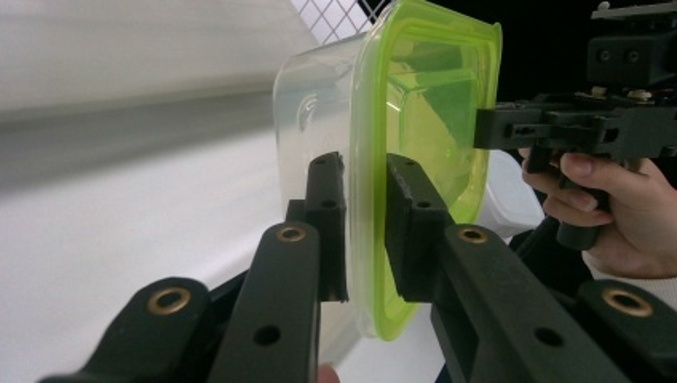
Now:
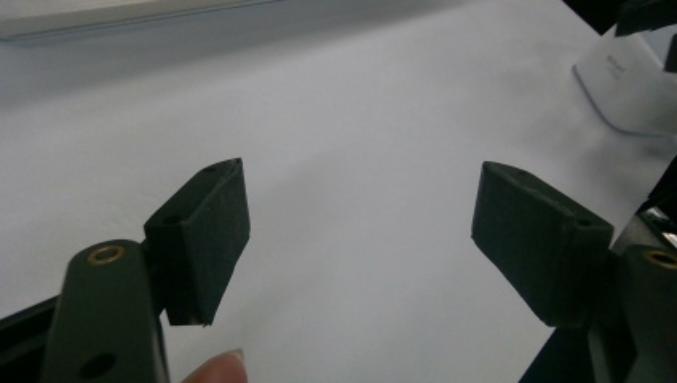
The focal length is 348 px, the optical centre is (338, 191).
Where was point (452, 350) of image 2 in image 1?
out of view
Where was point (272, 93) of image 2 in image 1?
[145, 216]
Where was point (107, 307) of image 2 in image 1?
on the gripper
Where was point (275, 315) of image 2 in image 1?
out of view
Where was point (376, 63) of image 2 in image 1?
[264, 175]
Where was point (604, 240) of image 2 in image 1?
on the gripper
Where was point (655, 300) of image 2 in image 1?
on the gripper
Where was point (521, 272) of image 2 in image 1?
on the gripper
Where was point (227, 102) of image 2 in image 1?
[88, 232]
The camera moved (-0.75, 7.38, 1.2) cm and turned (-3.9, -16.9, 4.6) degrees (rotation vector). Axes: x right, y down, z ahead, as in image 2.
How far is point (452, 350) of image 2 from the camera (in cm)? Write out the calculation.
Match in image 1: out of view, so can't triangulate
Estimated depth ≈ 19.2 cm
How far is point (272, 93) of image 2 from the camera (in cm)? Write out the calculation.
Match in image 1: (145, 216)
Lens distortion: small
With the camera's turn undone = (145, 216) rotated by (3.9, 16.9, -4.6) degrees = (265, 201)
Shift in y = 201 - 93 = 108 px
Pixels from centre = 201 - 191 = 10 px
Depth = (focal length × move down - pixels from centre × move ahead) / shift = (348 × 7.38 - 10 × 1.2) / 108 = (2568.24 - 12) / 108 = 2556.24 / 108 = 23.7 cm
